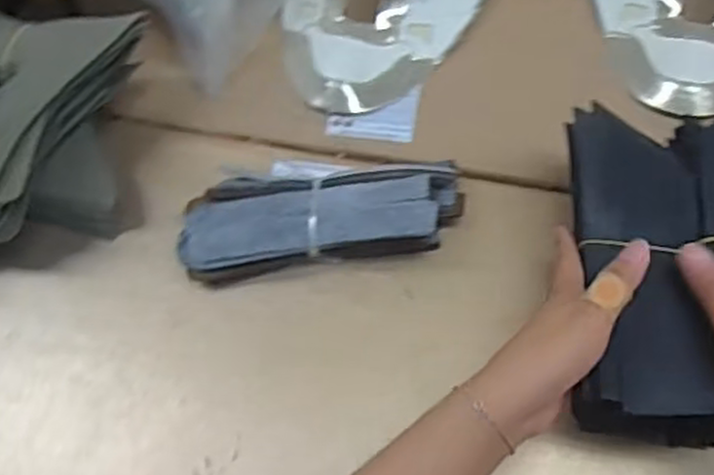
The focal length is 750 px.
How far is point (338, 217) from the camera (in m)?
0.541
